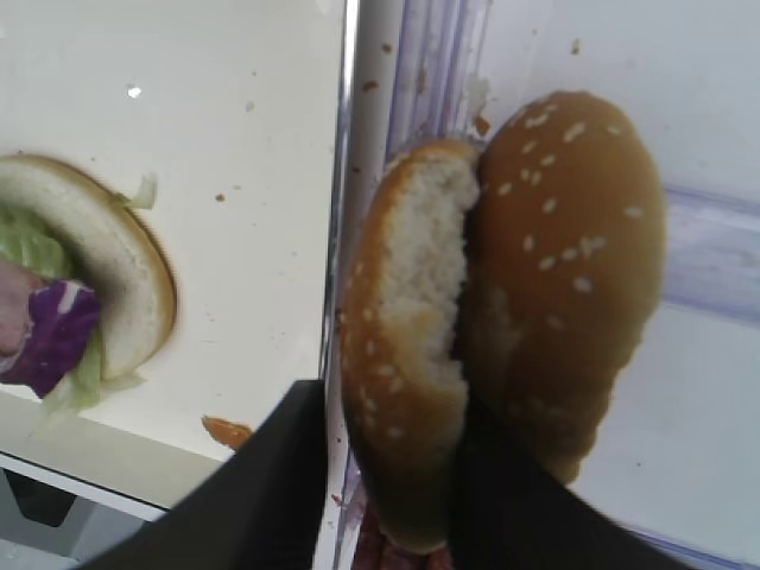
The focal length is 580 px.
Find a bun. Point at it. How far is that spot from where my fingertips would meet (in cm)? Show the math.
Where the fingertips would meet: at (382, 427), depth ≈ 11.9 cm
Bun: at (112, 248), depth ≈ 20.1 cm
Forward = object depth − fingertip depth = 20.1 − 11.9 = 8.2 cm
Right of the fingertips ≈ -9.3 cm
Down from the fingertips ≈ -3.9 cm
Total distance = √(forward² + right² + down²) = √(8.2² + (-9.3)² + (-3.9)²) = 13.0 cm
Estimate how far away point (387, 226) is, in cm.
9.8
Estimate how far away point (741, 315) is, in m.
0.166
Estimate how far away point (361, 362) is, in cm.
9.4
